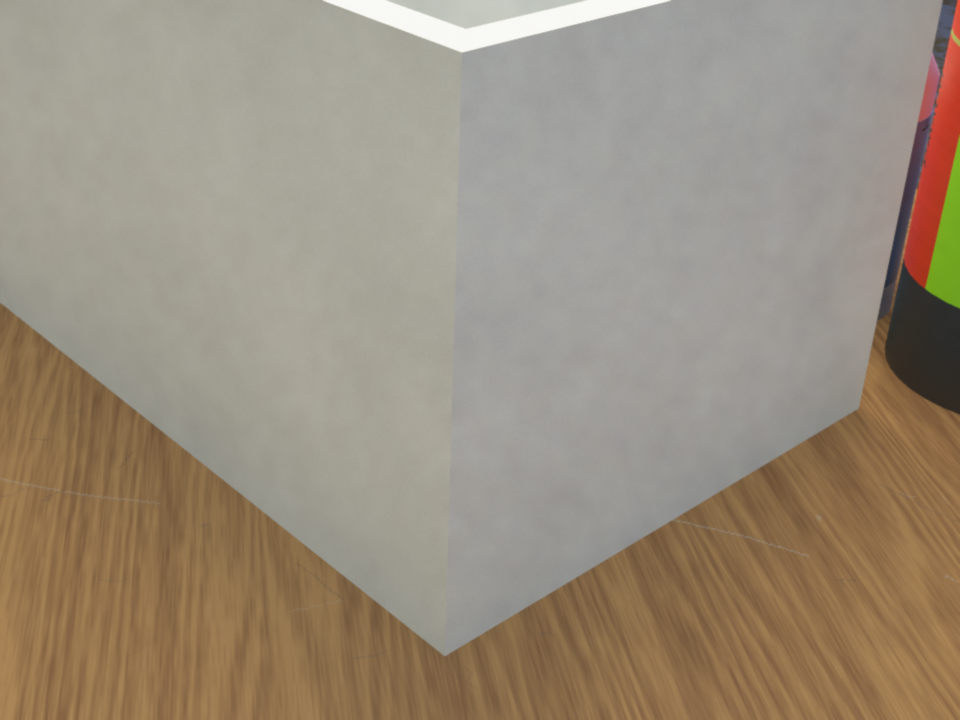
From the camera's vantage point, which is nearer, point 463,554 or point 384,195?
point 384,195

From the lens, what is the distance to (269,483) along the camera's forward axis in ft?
1.376

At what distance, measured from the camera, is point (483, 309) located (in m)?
0.328

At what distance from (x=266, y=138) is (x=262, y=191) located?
0.054 ft

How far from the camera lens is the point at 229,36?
35.5 centimetres

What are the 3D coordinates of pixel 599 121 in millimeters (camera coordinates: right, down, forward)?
(29, -58, 330)

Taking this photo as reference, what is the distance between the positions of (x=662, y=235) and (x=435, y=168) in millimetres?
83

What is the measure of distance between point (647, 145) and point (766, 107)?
5.0 cm

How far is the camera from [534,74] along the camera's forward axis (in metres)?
0.308

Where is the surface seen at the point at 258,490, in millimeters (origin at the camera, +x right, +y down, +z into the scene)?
(-69, 41, 426)

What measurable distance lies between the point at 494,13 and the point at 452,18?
0.087ft

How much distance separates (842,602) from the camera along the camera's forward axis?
1.314ft

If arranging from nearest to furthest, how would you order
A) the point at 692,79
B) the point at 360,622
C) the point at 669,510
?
the point at 692,79 → the point at 360,622 → the point at 669,510

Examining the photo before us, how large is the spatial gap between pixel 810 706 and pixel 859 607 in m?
0.047

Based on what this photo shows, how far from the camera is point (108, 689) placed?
0.360 meters

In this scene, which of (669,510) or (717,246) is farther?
(669,510)

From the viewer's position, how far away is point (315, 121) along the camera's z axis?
1.109 ft

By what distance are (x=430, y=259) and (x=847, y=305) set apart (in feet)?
0.627

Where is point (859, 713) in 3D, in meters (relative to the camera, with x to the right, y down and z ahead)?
(0.101, 0.094, 0.362)

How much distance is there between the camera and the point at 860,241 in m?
0.445

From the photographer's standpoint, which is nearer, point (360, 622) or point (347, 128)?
point (347, 128)

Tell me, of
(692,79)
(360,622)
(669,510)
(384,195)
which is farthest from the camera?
(669,510)

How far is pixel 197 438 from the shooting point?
447 mm
